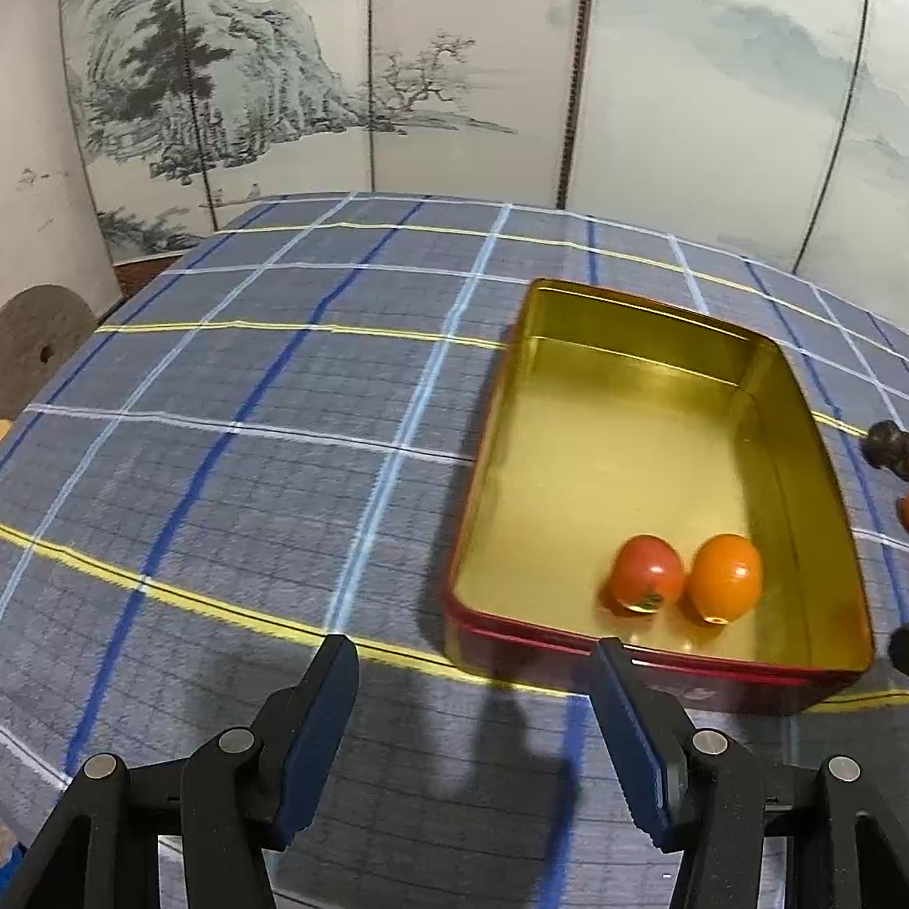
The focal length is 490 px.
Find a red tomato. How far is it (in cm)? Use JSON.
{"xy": [647, 576], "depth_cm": 18.4}
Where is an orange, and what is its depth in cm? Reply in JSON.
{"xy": [726, 580], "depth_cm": 18.1}
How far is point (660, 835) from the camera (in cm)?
6.2
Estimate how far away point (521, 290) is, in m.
0.37
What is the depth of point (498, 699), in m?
0.18
